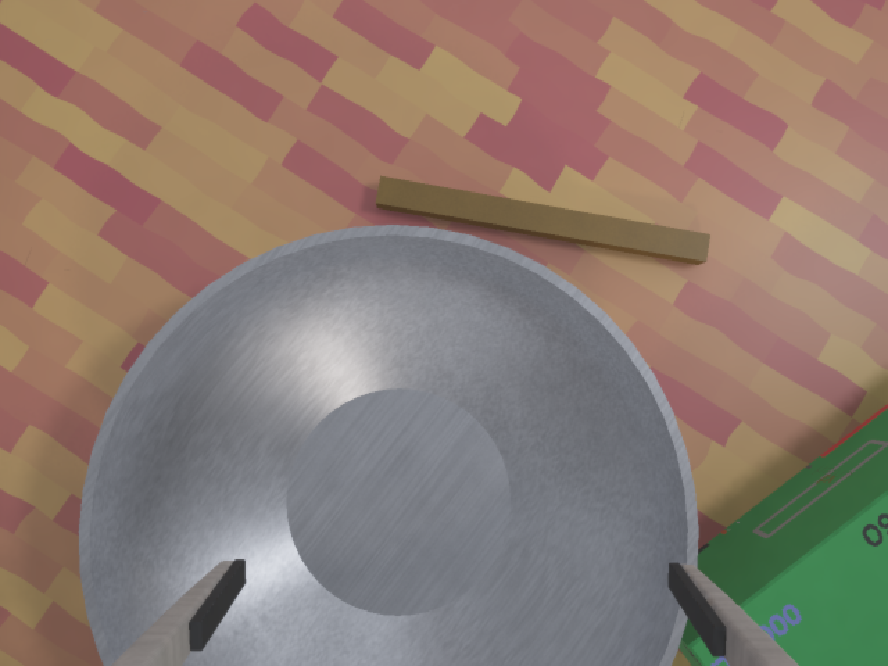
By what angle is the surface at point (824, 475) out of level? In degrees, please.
90
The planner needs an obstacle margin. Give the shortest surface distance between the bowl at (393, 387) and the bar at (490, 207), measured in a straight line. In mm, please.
36
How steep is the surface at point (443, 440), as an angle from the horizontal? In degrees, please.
0
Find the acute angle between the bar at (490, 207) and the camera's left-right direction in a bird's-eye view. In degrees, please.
10
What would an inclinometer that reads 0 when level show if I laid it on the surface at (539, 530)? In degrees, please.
32
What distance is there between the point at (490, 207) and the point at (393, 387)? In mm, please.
79
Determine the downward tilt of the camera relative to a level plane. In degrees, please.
86
